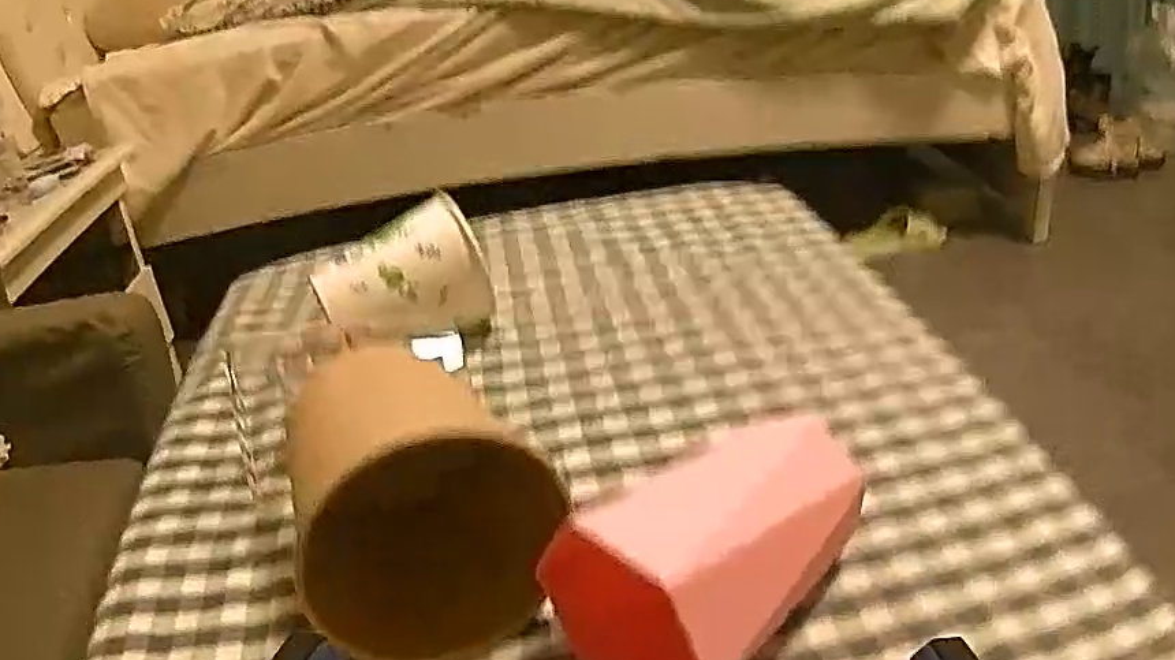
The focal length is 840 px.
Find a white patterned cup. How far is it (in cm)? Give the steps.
Location: (417, 273)
Opposite edges: (344, 330), (477, 247)
Size in pixels = √((477 - 344)² + (330 - 247)²) = 157 px
Actual size ≈ 7.7 cm
Depth = focal length × actual size / size in pixels = 840 × 7.7 / 157 = 41.2 cm
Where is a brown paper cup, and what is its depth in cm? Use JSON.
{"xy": [432, 514], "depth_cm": 29.7}
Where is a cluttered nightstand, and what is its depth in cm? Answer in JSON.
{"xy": [59, 242], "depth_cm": 100.7}
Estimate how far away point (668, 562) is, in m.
0.21
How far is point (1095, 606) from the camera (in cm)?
25.8
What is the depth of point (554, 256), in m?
0.51
